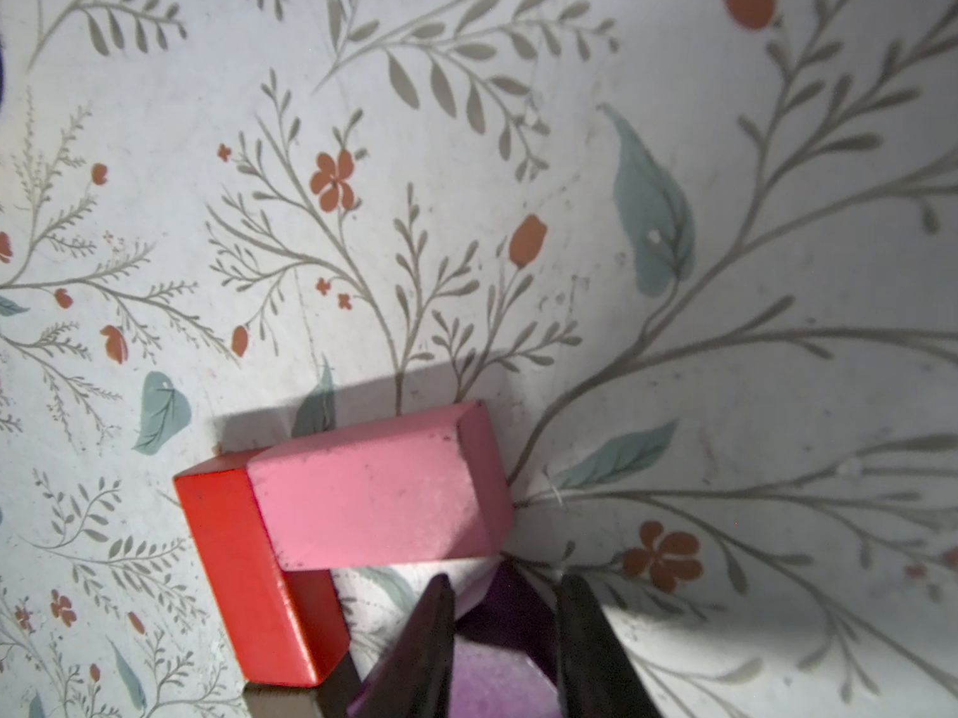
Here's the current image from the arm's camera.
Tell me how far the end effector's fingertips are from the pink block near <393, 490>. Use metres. ~0.035 metres
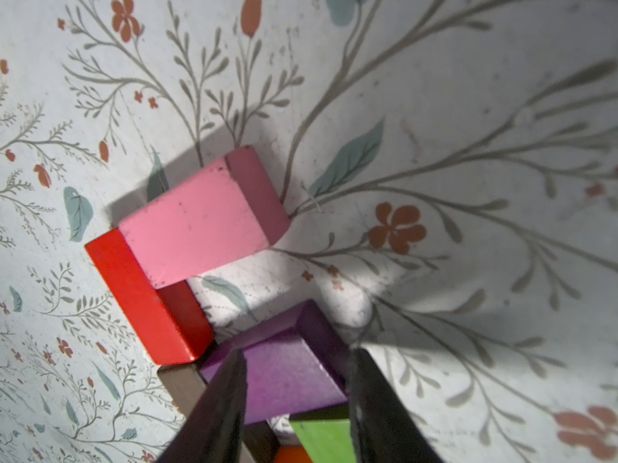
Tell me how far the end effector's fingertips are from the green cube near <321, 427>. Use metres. ~0.027 metres
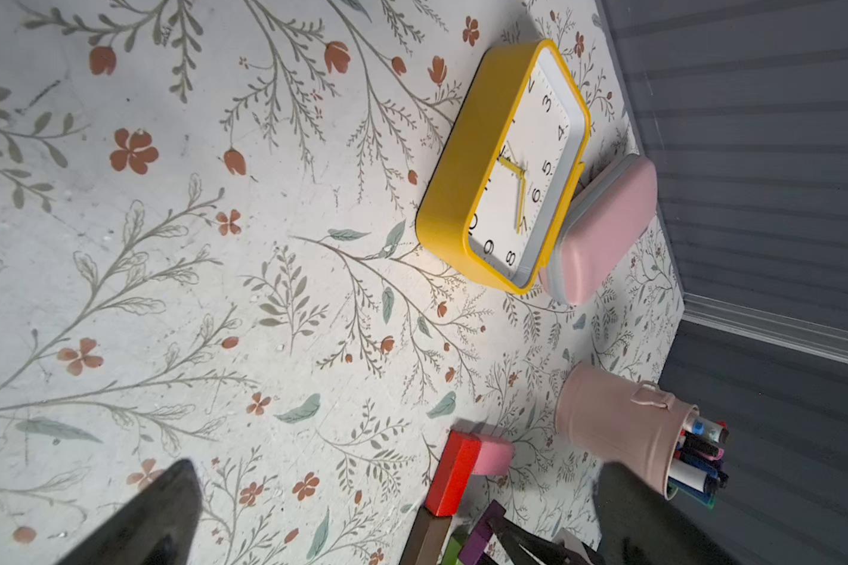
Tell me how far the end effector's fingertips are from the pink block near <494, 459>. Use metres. ~0.299 metres
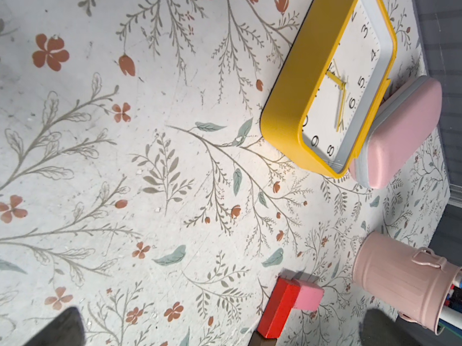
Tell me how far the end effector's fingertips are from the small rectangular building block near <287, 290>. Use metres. ~0.237 metres
